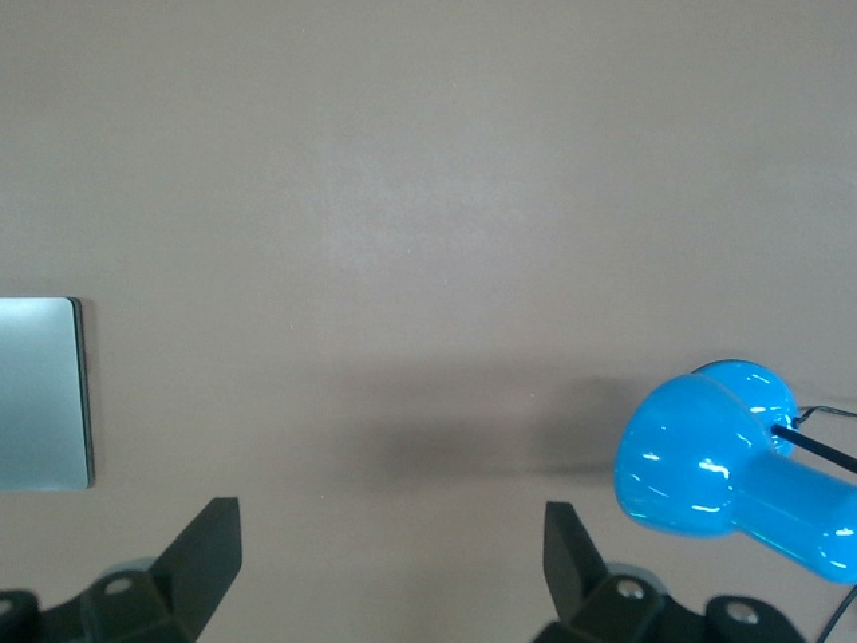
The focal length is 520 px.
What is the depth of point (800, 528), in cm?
27.3
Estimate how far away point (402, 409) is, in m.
0.560
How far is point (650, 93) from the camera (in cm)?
52.5
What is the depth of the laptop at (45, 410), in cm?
57.4
